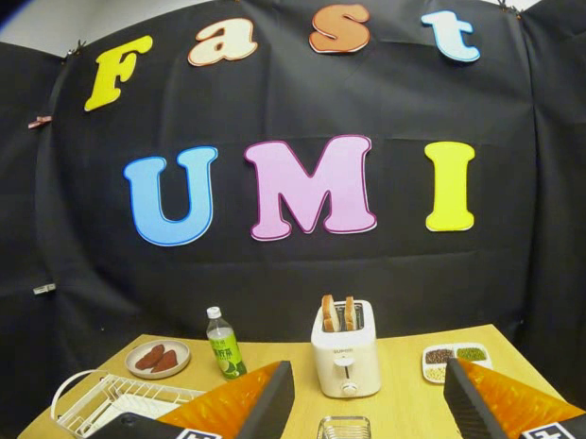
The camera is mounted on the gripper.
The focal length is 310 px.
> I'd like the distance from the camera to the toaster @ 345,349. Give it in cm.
~49.6 cm
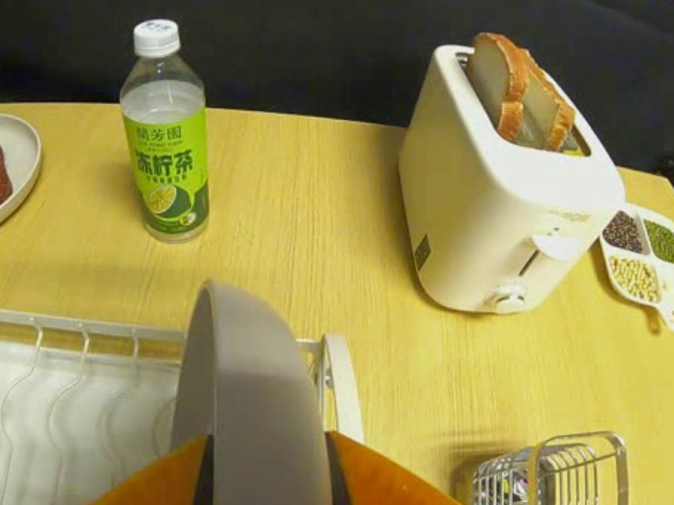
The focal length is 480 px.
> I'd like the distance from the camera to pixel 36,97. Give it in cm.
~52.0 cm
